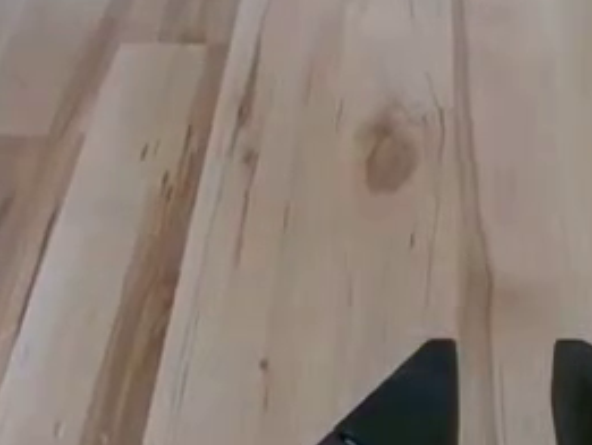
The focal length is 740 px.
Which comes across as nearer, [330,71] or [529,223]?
[529,223]

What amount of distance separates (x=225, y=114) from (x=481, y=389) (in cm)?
14.2

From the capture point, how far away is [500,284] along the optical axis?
0.229 metres

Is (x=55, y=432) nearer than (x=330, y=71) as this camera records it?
Yes

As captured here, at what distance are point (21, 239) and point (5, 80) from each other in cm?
7.9

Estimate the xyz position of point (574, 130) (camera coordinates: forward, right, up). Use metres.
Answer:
(0.261, 0.104, 0.035)

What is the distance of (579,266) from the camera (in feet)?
0.750

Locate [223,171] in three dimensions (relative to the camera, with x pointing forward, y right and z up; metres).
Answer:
(0.272, -0.024, 0.018)

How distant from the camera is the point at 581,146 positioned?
25.7 centimetres

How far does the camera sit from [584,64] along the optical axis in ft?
0.920

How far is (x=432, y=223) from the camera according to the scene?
24.6 cm

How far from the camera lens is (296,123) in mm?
281

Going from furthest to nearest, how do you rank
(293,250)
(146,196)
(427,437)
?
(146,196)
(293,250)
(427,437)

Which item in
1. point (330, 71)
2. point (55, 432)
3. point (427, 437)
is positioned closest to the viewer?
point (427, 437)

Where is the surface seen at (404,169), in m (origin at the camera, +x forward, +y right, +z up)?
(0.262, 0.039, 0.019)

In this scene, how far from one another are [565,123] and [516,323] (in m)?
0.088

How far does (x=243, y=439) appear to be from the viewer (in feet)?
0.699

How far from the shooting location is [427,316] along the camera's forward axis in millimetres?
227

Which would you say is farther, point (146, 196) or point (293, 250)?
point (146, 196)

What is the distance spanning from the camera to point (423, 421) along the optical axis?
0.247ft

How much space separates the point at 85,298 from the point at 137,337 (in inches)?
0.92

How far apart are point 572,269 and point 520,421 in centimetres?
5.6

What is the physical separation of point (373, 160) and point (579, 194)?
0.075 meters
